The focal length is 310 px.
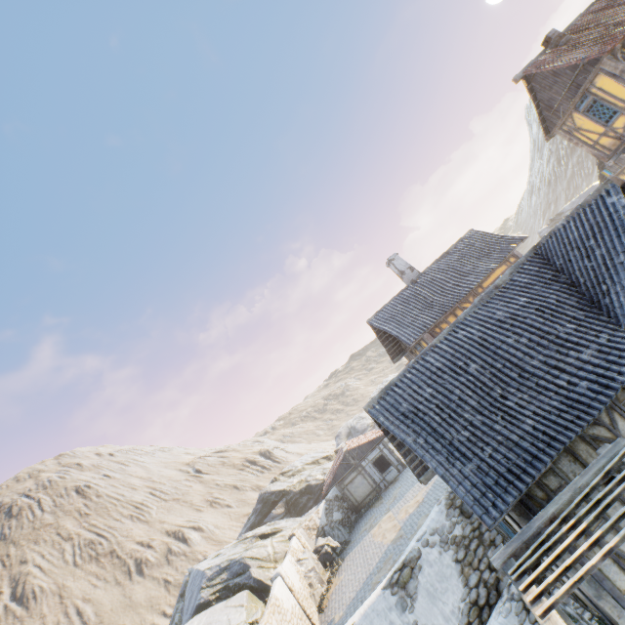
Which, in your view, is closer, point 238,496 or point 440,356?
point 440,356

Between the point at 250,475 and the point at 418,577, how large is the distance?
63.9m

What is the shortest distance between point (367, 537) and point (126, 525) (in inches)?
2035

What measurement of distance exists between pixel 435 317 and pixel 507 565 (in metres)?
13.4

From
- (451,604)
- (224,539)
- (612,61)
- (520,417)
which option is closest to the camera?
(520,417)

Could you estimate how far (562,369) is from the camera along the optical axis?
23.9 feet

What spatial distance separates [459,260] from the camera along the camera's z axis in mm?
20344

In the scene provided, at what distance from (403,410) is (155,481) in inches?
2957

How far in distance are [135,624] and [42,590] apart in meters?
17.5

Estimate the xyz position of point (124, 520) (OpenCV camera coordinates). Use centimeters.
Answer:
(-3237, 3590, 5381)

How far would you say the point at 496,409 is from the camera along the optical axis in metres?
7.38

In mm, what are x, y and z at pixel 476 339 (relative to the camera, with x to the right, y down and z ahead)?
(4670, 767, 8922)

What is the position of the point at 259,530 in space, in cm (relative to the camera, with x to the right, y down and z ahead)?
(-472, 1936, 2772)

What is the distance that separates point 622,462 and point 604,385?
1.76 meters

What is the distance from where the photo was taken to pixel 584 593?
19.8 ft

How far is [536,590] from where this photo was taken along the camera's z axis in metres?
4.48

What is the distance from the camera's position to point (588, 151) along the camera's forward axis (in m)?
16.3

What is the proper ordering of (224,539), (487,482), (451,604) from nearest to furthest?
(487,482)
(451,604)
(224,539)

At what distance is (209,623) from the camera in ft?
55.5

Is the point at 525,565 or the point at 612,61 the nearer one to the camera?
the point at 525,565

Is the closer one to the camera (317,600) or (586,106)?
(586,106)

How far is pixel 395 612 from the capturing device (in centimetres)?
777

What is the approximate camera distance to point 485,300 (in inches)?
386
